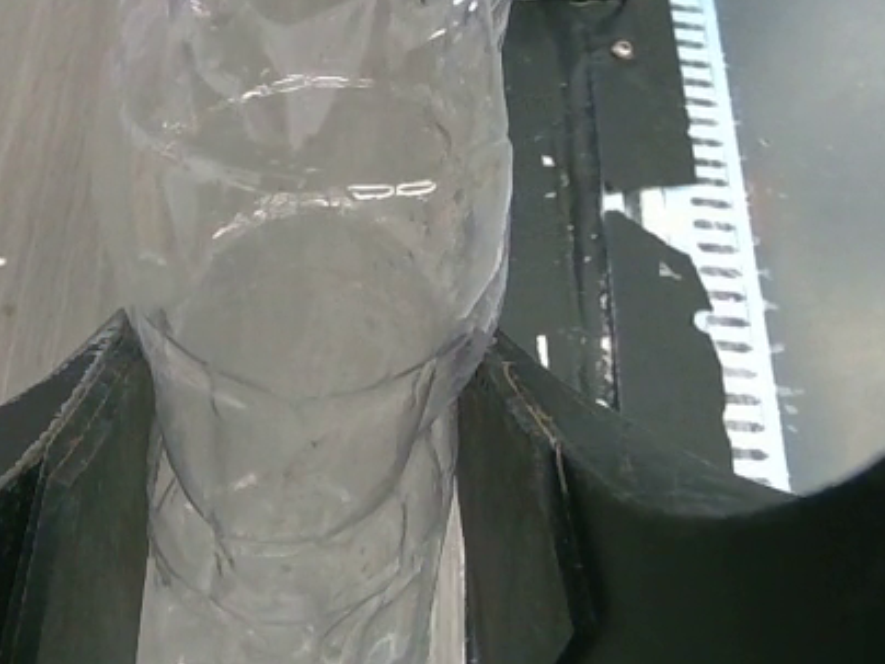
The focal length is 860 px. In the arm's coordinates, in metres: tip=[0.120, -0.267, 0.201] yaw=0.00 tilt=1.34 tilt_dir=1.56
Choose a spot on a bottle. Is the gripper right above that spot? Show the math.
Bottle: pixel (303, 182)
Going straight down, the gripper lands at: (306, 331)
Gap right in the picture ≈ -0.002 m
Gap up in the picture ≈ 0.002 m
Picture right, in the arm's axes = (cos(yaw), sin(yaw)) = (cos(0.00), sin(0.00)) = (1.000, 0.000)
Picture up, in the arm's axes = (-sin(yaw), cos(yaw)) = (0.000, 1.000)
Move = gap right × picture right + gap up × picture up = -0.002 × (1.000, 0.000) + 0.002 × (0.000, 1.000) = (-0.002, 0.002) m
Goal = tip + move = (0.120, -0.267) + (-0.002, 0.002) = (0.118, -0.265) m
Distance to move = √((-0.002)² + 0.002²) = 0.003 m
Lined up (within 0.02 m)? 0.003 < 0.02, so yes
